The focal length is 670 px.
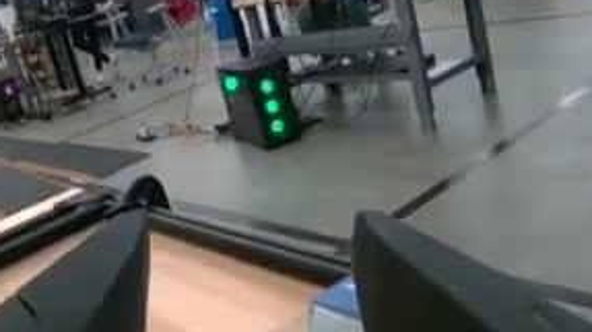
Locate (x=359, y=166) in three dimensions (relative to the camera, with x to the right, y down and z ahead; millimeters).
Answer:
(286, -2, 3227)

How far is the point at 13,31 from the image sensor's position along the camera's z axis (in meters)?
5.159

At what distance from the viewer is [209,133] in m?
4.297

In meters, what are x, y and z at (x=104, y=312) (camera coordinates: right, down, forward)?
(-0.022, 0.017, 0.074)

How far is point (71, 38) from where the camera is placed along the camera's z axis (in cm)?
523.3

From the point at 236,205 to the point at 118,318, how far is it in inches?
120.24

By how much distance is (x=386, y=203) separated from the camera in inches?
108.07

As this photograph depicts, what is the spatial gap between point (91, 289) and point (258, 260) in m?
0.569

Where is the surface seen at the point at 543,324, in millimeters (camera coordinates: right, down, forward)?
(25, 16, 73)

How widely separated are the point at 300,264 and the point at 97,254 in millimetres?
512

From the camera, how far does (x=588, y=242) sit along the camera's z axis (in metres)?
2.182

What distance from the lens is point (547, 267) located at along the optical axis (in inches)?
82.42

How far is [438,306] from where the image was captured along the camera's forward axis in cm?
8.1

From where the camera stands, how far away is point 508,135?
124.08 inches

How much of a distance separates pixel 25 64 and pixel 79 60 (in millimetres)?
461

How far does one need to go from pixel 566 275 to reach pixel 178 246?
161.2 cm

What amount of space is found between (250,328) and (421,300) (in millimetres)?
463

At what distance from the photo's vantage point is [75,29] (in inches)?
207.61
